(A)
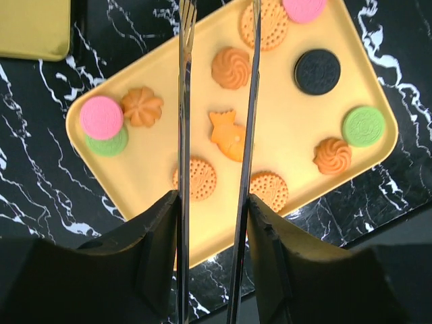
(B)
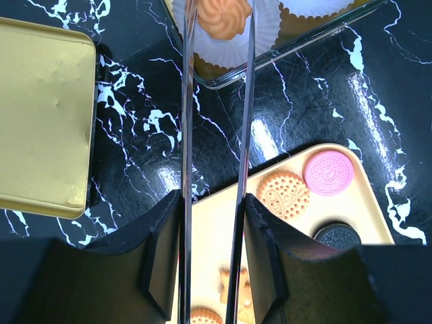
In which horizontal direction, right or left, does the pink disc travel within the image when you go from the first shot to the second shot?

right

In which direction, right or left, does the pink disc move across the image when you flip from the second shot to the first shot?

left

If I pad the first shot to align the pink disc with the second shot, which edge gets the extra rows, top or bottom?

top

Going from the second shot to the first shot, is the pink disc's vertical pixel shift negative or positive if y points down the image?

negative

